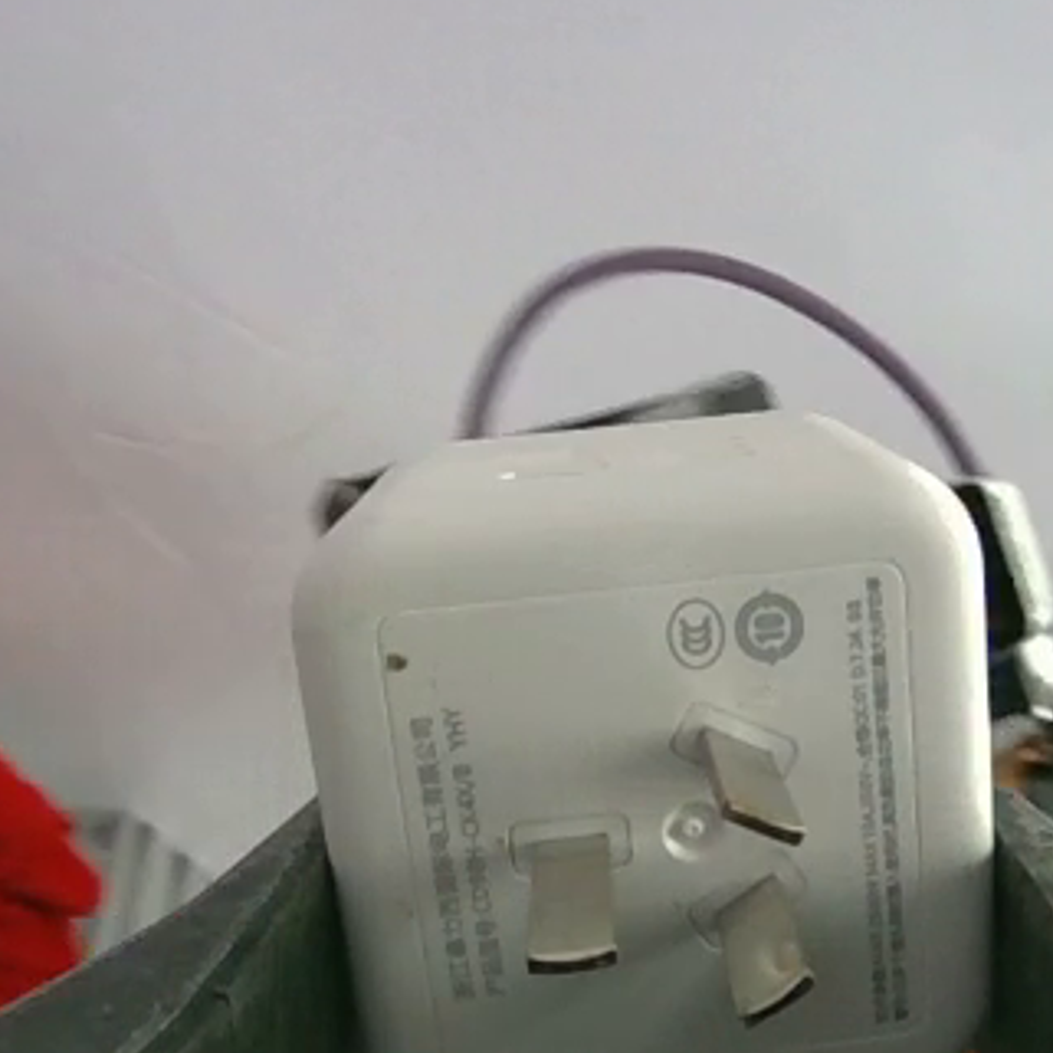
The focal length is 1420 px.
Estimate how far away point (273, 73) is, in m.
0.662
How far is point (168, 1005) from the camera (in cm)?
8.9
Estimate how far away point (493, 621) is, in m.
0.115
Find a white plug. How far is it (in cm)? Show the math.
Location: (638, 621)
Opposite edges: (321, 805), (984, 735)
Apparent span = √((984 − 321)² + (805 − 735)²) = 667 px
Real span ≈ 5.6 cm
Depth = focal length × real span / apparent span = 1420 × 5.6 / 667 = 11.9 cm
